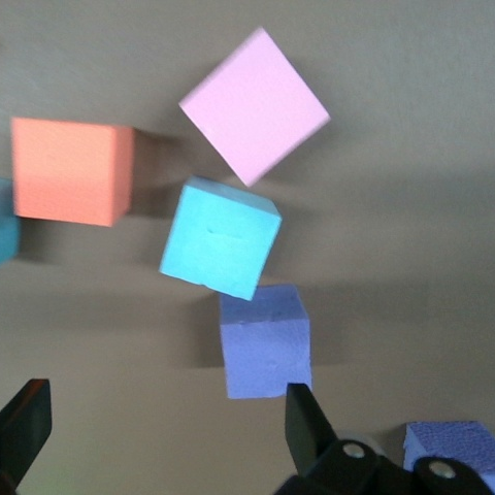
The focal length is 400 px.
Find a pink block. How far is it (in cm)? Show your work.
Pixel: (254, 107)
Endpoints: (219, 65), (291, 151)
Span in the image = sqrt((291 - 219)^2 + (151 - 65)^2) = 112 px
Actual span ≈ 6.2 cm
Distance from the camera = focal length * actual span / span in the image = 400 * 6.2 / 112 = 22.1 cm
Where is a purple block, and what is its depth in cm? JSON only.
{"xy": [265, 330], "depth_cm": 26.2}
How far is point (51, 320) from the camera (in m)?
0.338
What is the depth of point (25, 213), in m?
0.249
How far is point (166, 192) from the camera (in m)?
0.301
